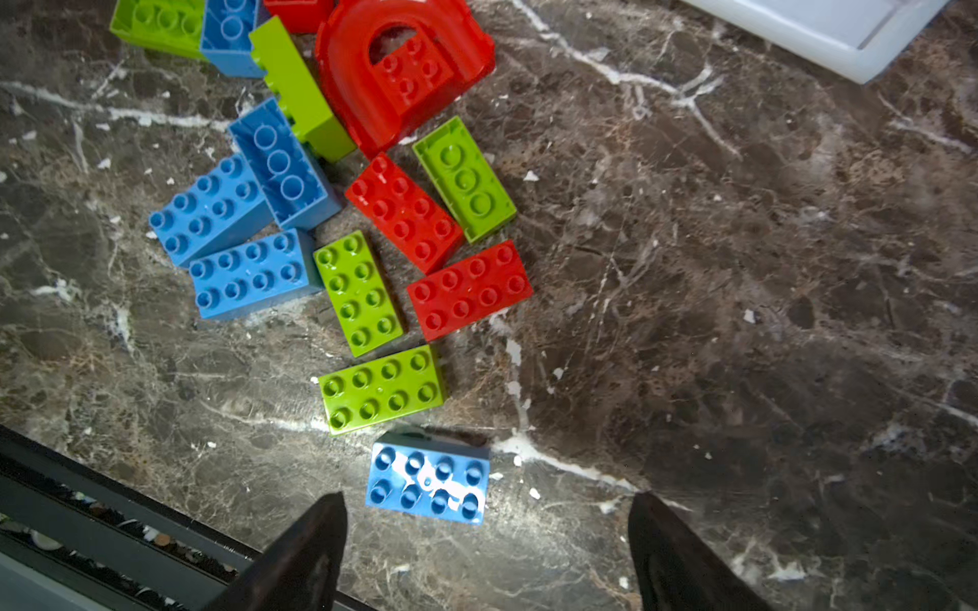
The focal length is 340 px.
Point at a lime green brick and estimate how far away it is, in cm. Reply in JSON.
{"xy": [392, 387], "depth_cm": 18.6}
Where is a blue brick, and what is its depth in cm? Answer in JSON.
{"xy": [219, 213], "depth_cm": 19.4}
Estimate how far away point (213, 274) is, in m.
0.19
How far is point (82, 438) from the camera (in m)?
0.21
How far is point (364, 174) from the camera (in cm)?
19.5
